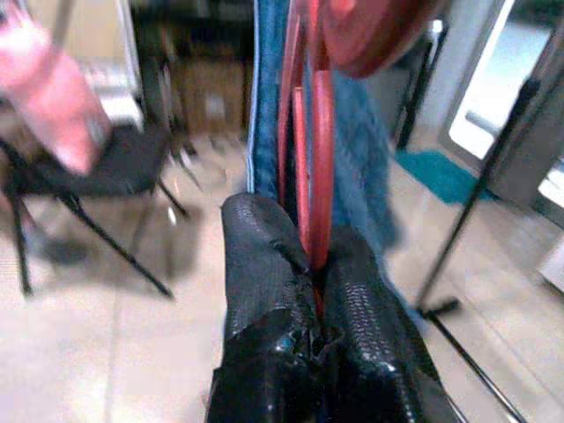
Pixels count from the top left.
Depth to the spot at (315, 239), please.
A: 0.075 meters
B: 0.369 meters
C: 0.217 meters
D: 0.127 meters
A
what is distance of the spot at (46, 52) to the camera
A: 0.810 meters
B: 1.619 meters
A
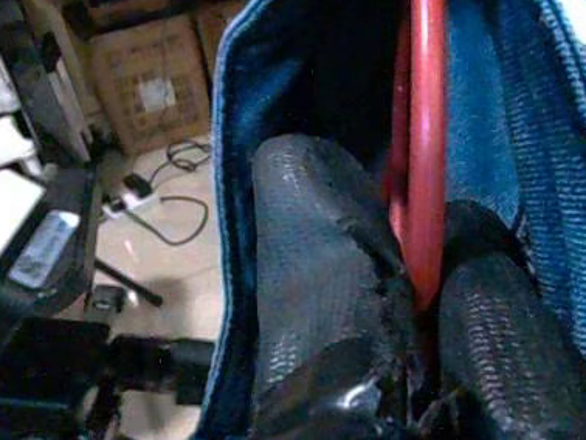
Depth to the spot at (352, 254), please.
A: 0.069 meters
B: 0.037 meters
A
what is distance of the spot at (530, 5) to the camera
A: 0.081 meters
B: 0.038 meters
A
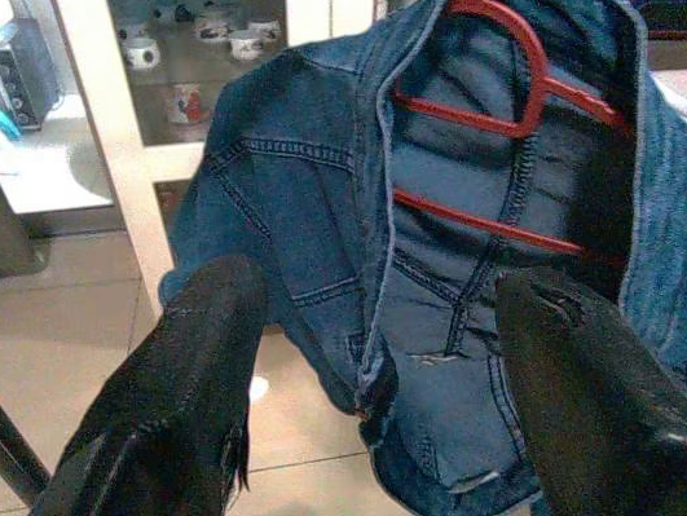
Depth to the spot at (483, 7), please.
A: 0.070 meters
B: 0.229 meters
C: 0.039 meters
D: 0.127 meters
B
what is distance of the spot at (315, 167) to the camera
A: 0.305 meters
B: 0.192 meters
A
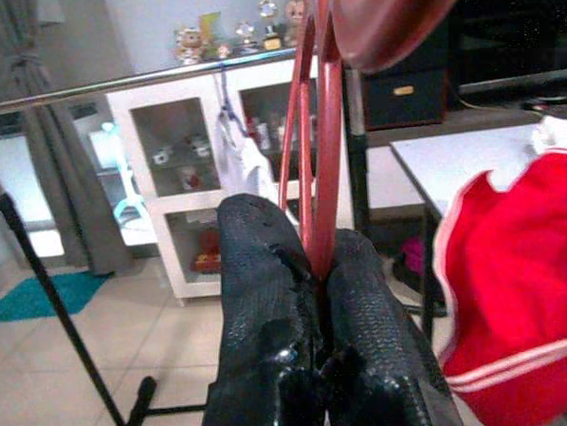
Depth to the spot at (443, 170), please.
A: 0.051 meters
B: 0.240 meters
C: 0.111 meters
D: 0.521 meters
D
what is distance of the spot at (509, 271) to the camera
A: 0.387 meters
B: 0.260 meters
B
